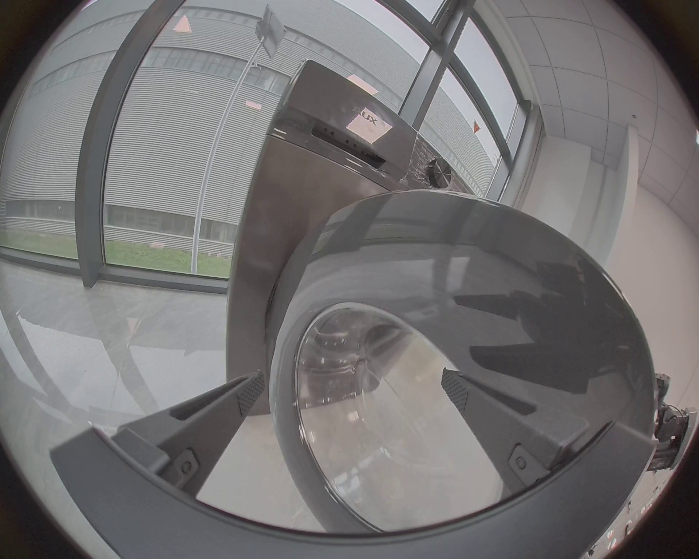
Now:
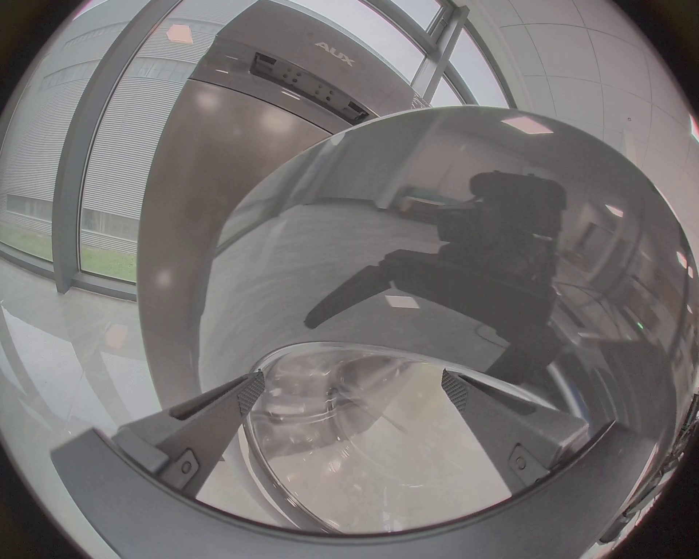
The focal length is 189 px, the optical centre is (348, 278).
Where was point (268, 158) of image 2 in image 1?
[326, 194]
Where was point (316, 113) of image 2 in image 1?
[354, 162]
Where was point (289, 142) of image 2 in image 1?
[338, 183]
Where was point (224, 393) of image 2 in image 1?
on the gripper
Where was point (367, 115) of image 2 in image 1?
[385, 160]
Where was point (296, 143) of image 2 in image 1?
[342, 184]
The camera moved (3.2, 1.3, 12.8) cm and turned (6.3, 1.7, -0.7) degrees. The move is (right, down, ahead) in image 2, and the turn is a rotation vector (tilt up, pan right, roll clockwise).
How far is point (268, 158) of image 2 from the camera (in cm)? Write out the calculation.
In image 1: (326, 194)
Lens distortion: too large to triangulate
Estimated depth ≈ 14.2 cm
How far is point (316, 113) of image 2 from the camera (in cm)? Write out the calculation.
In image 1: (354, 162)
Lens distortion: too large to triangulate
Estimated depth ≈ 13.8 cm
